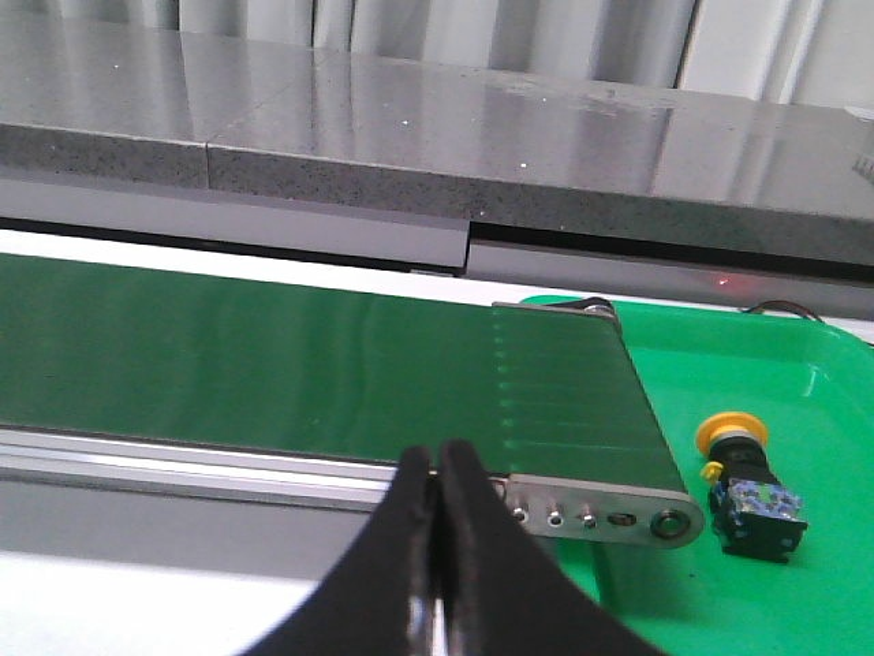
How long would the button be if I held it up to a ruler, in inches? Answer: about 3.3 inches
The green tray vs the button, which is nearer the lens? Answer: the button
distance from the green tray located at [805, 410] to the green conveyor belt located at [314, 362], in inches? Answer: about 13.4 inches
